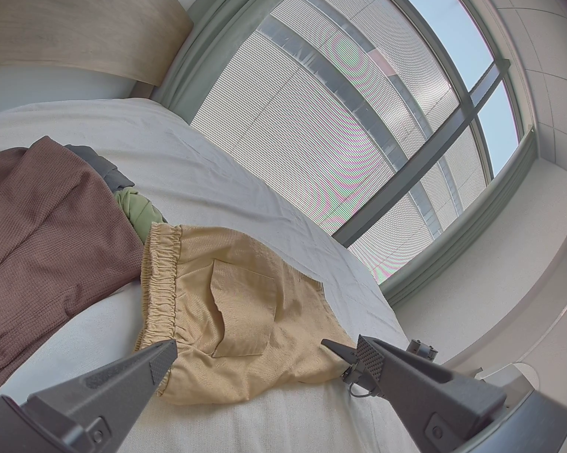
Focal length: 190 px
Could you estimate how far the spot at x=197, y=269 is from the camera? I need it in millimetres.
193
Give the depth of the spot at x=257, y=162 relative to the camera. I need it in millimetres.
1185
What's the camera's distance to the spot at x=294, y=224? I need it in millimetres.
869
